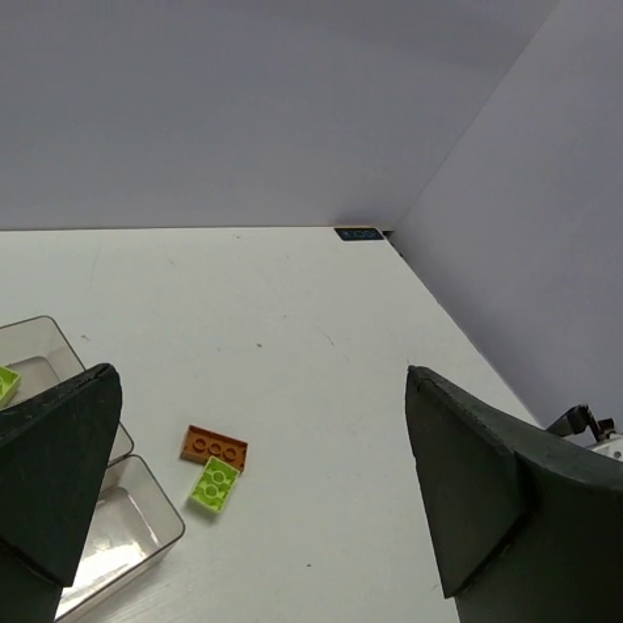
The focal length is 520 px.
**Would a small pan to the right move the orange lego at pixel (202, 445) closer to the edge of the picture?**
yes

**Because of the orange lego at pixel (202, 445), which side of the frame is the risky lane, left or right?**
left

